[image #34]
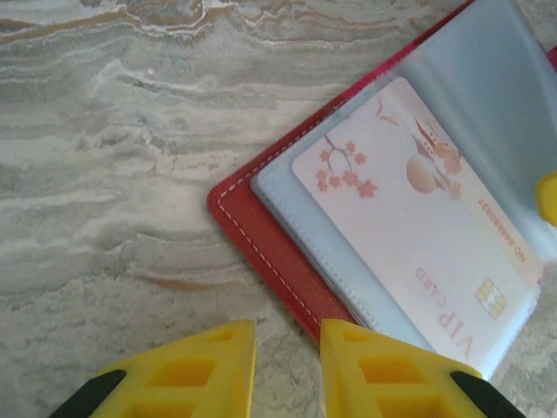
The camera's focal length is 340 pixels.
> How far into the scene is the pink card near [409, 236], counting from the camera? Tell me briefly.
Maybe 10.4cm.
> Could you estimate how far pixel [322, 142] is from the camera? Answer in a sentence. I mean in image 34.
I'd estimate 10.1cm.
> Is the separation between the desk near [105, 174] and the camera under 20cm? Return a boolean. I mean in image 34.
true
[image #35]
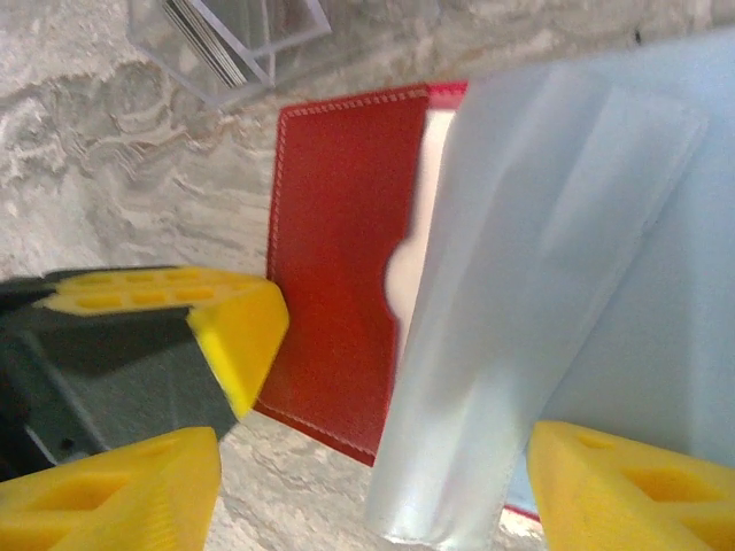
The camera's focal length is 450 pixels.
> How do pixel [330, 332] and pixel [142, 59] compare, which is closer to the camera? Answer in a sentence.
Pixel [330, 332] is closest.
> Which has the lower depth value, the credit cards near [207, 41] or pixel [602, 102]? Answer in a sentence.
The nearer one is pixel [602, 102].
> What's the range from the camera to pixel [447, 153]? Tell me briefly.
Somewhere near 10.9cm.
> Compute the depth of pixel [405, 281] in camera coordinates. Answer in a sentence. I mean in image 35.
Its depth is about 12.3cm.
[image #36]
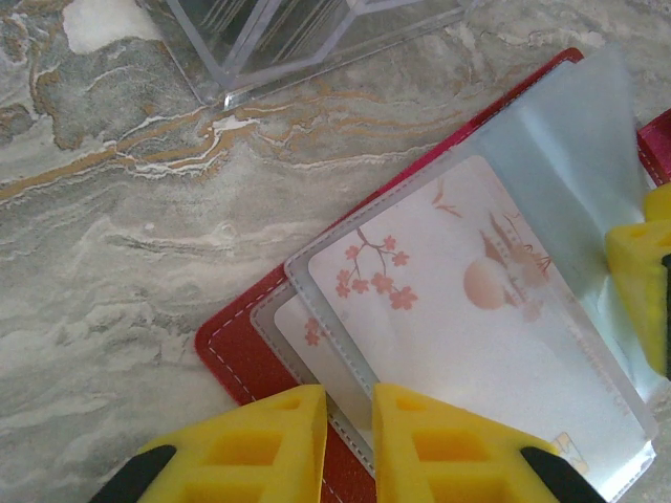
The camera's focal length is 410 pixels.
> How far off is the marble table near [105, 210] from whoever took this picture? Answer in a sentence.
Its depth is about 9.0cm.
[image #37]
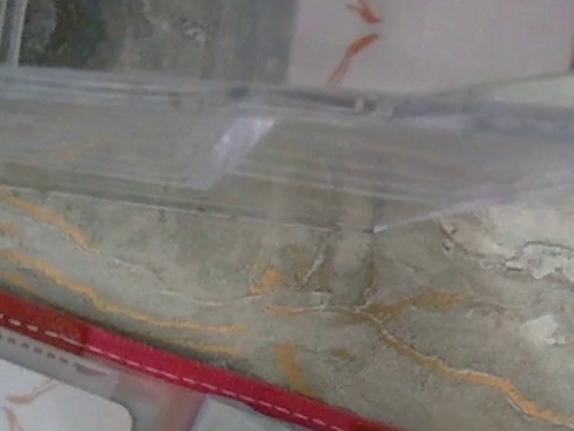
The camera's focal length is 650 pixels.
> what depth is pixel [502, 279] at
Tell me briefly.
About 9.9cm.
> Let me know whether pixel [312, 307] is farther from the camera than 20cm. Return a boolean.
false
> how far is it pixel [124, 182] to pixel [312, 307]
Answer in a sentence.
It comes to 3.6cm.
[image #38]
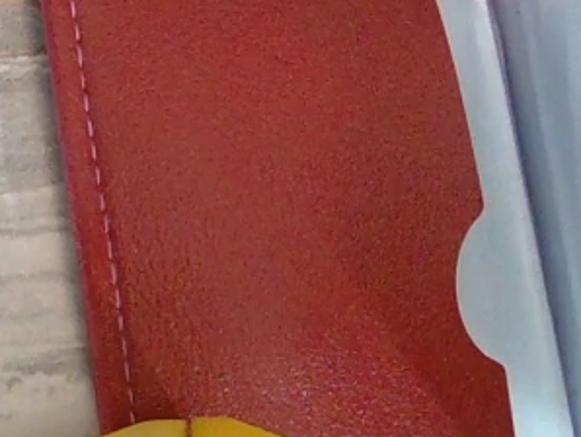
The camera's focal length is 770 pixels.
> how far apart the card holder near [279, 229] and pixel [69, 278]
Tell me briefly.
About 2.8cm, straight-line.
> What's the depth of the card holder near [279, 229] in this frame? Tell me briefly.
Maybe 10.2cm.
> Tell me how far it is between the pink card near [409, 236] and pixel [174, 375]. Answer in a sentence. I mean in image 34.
I'd say 7.4cm.
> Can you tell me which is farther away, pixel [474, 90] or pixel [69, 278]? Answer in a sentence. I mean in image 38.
Pixel [474, 90] is further.
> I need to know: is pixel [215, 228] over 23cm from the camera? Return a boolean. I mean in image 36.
false
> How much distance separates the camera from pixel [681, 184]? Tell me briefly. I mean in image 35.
Maybe 8.5cm.
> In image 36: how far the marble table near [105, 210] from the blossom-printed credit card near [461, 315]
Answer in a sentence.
I get 8.5cm.
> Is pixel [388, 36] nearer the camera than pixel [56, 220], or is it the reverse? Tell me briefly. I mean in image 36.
Pixel [56, 220], by the look of it.
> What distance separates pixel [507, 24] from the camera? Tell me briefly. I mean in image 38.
Estimated at 12.5cm.
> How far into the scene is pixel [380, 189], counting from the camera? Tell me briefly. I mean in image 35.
Roughly 12.7cm from the viewpoint.
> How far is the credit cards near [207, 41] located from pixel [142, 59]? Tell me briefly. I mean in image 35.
Close to 10.1cm.
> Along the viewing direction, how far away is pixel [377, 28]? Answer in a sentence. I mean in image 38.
The depth is 11.2cm.
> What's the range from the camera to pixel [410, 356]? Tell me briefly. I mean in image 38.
Roughly 11.0cm.
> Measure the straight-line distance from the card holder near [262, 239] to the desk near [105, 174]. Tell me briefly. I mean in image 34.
4.5cm
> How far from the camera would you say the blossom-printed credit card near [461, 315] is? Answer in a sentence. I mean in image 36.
The blossom-printed credit card near [461, 315] sits about 9.8cm away.
